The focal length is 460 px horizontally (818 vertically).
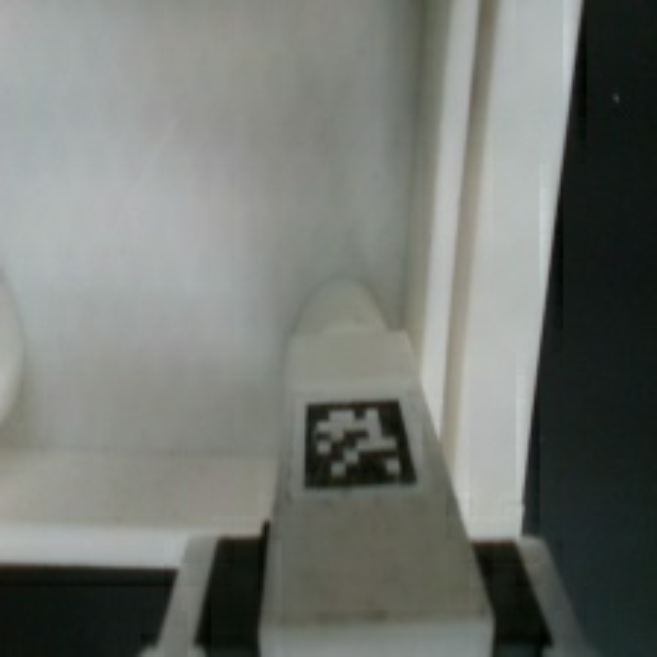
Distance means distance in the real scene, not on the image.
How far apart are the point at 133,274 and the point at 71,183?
2.2 cm

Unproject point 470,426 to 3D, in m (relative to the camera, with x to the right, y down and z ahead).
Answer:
(0.038, 0.016, 0.127)

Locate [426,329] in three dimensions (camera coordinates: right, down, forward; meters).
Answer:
(0.025, 0.001, 0.122)

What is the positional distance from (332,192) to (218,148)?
0.114ft

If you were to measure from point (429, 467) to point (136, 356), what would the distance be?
107mm

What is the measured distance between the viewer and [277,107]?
0.447ft

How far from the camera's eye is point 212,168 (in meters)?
0.14

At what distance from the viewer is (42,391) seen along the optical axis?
0.15 metres

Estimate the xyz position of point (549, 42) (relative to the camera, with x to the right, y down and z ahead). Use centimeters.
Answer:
(5.2, -3.8, 11.1)

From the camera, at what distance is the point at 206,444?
0.502ft

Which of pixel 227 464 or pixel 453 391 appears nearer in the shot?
pixel 453 391

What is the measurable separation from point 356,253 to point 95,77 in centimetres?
8.1

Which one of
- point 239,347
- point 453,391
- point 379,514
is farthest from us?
point 239,347

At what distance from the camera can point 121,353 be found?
5.76 inches

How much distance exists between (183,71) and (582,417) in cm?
14.3

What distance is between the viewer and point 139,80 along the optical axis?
133 mm

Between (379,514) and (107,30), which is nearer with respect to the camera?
(379,514)

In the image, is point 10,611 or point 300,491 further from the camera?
point 10,611

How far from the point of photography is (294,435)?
0.08 meters

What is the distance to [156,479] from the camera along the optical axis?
0.14 m

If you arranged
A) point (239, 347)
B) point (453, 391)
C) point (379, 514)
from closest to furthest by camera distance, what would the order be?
point (379, 514) < point (453, 391) < point (239, 347)

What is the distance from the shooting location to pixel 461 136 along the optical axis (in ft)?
0.37

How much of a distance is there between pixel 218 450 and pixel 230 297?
0.03 m
